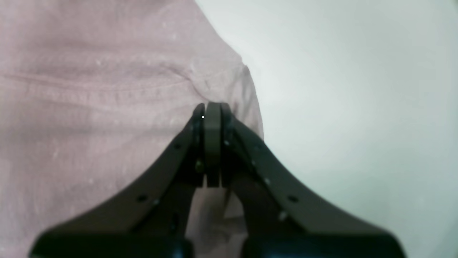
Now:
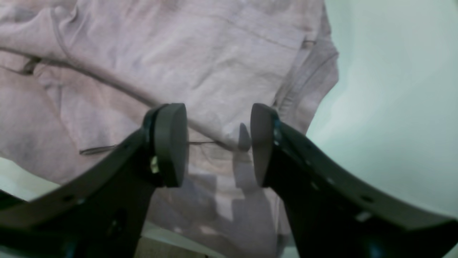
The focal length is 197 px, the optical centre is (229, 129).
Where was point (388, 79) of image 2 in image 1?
out of view
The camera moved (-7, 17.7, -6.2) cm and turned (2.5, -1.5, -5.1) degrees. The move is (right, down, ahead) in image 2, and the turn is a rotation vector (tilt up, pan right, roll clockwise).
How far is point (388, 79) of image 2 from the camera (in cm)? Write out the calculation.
Same point in image 1: out of view, so can't triangulate
Depth ≈ 19.2 cm
